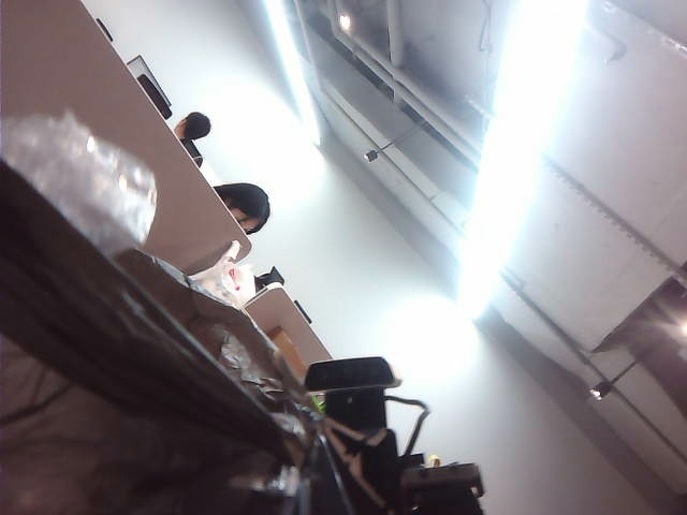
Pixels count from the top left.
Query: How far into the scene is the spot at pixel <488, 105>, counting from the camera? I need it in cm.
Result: 315.0cm
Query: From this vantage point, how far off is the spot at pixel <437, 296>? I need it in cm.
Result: 540.9cm
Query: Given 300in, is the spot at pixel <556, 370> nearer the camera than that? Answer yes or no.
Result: Yes
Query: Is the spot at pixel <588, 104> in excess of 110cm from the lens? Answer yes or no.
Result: Yes
